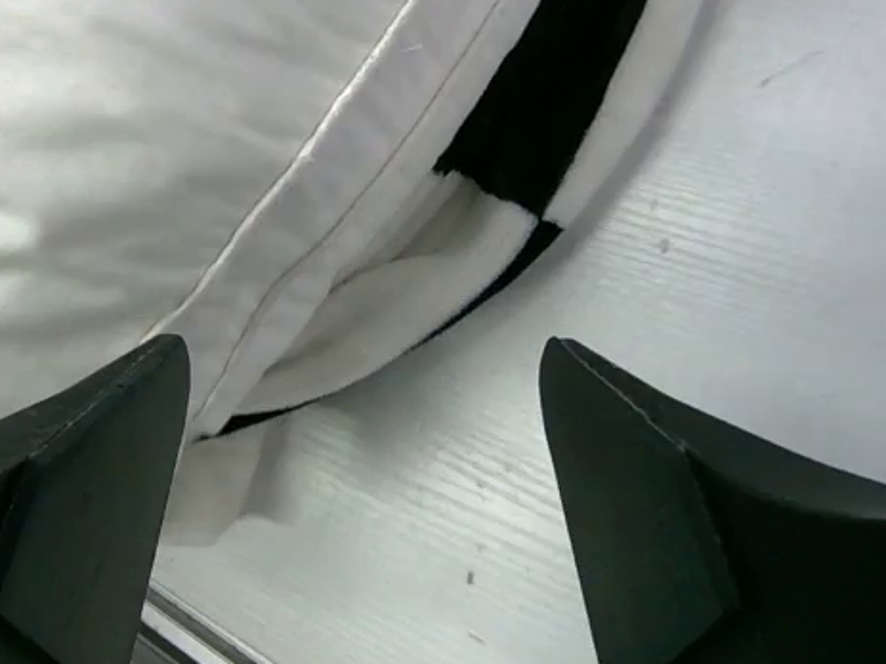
How far forward until the jaws are level with the pillow seen at (x=84, y=77)?
Answer:
2.5 inches
How far left/right must the TCP travel to sit in line with the pillow seen at (x=84, y=77)?
Answer:
Left by 2.5 inches
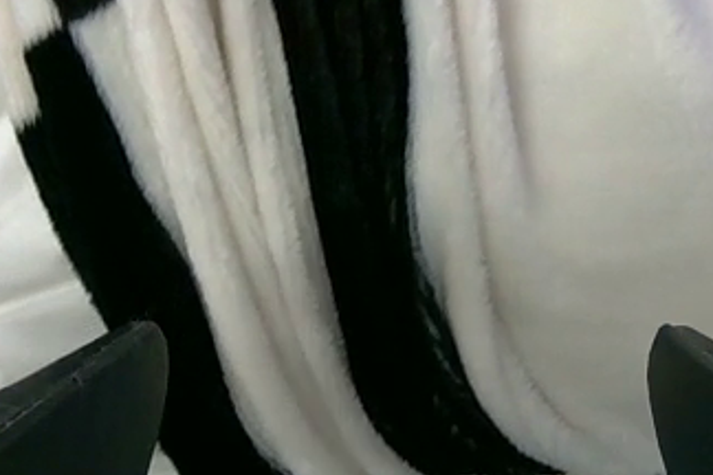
How far forward until the jaws are level with the bunched pillowcase seen at (x=588, y=135)?
Answer:
1.4 inches
How far left/right must the TCP travel to sit in line with the bunched pillowcase seen at (x=588, y=135)?
Answer:
Right by 1.4 inches
